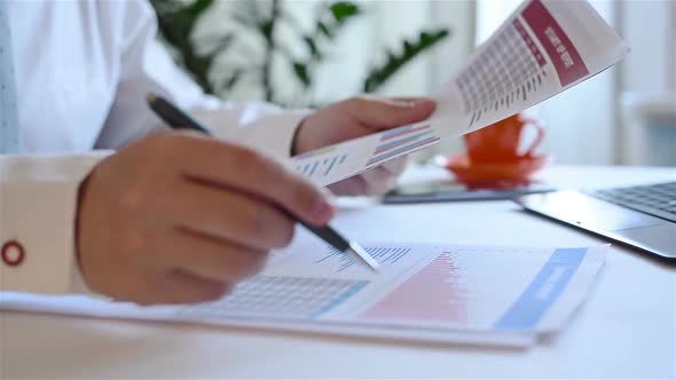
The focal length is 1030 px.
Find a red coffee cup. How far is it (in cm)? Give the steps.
Pixel: (503, 141)
Opposite edges: (468, 150), (543, 128)
Apparent span = √((543 - 468)² + (150 - 128)²) = 78 px
True span ≈ 7.1 cm
Depth = focal length × true span / apparent span = 1030 × 7.1 / 78 = 93.8 cm
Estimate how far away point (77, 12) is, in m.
0.964
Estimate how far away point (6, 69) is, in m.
0.733
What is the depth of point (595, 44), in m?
0.584
